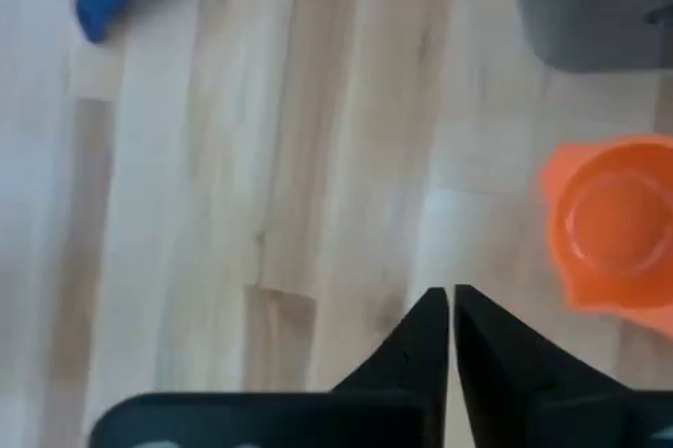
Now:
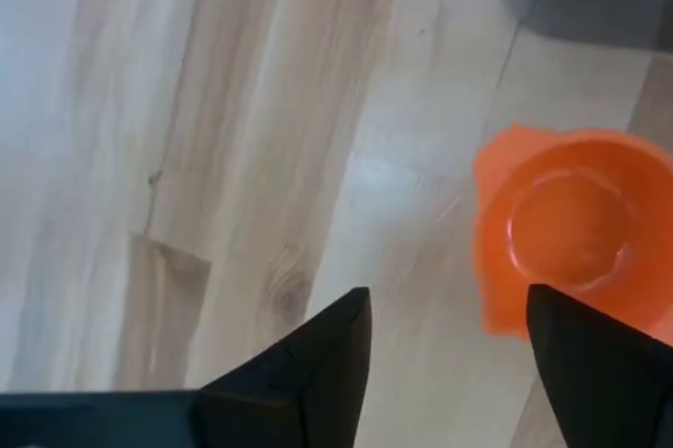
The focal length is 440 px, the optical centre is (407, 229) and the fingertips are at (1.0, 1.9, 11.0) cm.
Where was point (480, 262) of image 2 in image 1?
[557, 253]
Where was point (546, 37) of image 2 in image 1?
[571, 72]
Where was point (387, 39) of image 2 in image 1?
[441, 96]
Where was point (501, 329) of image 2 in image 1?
[587, 303]
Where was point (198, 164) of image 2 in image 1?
[297, 219]
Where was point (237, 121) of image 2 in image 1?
[327, 179]
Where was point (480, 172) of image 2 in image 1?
[543, 184]
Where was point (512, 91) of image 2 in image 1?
[549, 119]
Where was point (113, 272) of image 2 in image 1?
[232, 321]
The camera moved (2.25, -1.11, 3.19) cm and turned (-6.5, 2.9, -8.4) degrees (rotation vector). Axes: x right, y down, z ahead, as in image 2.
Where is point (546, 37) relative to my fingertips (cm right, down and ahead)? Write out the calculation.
In image 1: (571, 72)
Lens distortion: small
With the camera's turn undone = (571, 72) rotated by (6.5, -2.9, 8.4) degrees = (578, 42)
Parallax in x = 578 - 546 = 32 px
Pixels from centre = 578 - 407 = 171 px
Depth = (focal length * move right - pixels from centre * move ahead) / parallax = (440 * 2.25 - 171 * 3.19) / 32 = (990 - 545.49) / 32 = 444.51 / 32 = 13.9 cm
Right of the camera = (x - centre x) * depth / focal length = (546 - 407) * 13.9 / 440 = 4.4 cm
Down from the camera = (y - centre y) * depth / focal length = (37 - 229) * 13.9 / 440 = -6.1 cm
Offset = (right, down, depth) - fingertips = (4.4, -6.1, 13.9) - (1.0, 1.9, 11.0) = (3.4, -8.0, 2.9) cm
Between the fingers? no
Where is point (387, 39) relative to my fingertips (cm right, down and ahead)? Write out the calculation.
In image 1: (441, 96)
Lens distortion: small
With the camera's turn undone = (441, 96) rotated by (6.5, -2.9, 8.4) degrees = (443, 45)
Parallax in x = 443 - 387 = 56 px
Pixels from centre = 443 - 407 = 36 px
Depth = (focal length * move right - pixels from centre * move ahead) / parallax = (440 * 2.25 - 36 * 3.19) / 56 = (990 - 114.84) / 56 = 875.16 / 56 = 15.6 cm
Right of the camera = (x - centre x) * depth / focal length = (387 - 407) * 15.6 / 440 = -0.7 cm
Down from the camera = (y - centre y) * depth / focal length = (39 - 229) * 15.6 / 440 = -6.7 cm
Offset = (right, down, depth) - fingertips = (-0.7, -6.7, 15.6) - (1.0, 1.9, 11.0) = (-1.7, -8.6, 4.6) cm
Between the fingers? no
